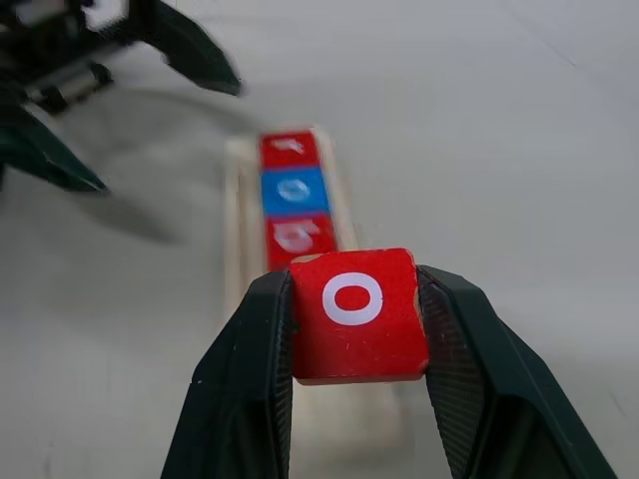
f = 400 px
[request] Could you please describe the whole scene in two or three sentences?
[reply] A dark gripper is holding a red block marked with a white ring-shaped character, above a pale surface. Behind it, a narrow, light-coloured tray holds a row of red and blue blocks with white markings. Part of another dark, claw-like device is visible at the upper left.
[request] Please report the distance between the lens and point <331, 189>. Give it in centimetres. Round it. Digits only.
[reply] 21
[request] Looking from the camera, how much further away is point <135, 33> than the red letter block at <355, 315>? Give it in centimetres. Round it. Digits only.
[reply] 10
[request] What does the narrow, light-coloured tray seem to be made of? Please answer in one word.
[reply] Wood
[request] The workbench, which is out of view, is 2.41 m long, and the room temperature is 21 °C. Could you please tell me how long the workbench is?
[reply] The workbench is 2.41 m long.
